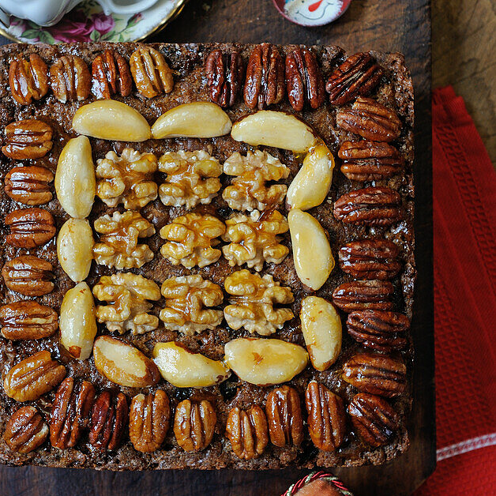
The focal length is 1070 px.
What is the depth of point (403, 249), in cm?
48.5
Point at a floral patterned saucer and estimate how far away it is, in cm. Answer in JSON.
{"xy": [84, 16], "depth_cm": 53.9}
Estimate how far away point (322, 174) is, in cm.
48.0
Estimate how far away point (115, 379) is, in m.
0.478
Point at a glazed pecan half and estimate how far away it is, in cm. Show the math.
Pixel: (70, 412)
Edge pixels: (60, 448), (80, 379)
Apparent span = √((80 − 60)² + (448 − 379)²) = 72 px
Real span ≈ 3.2 cm
Distance = focal length × real span / apparent span = 1070 × 3.2 / 72 = 47.6 cm
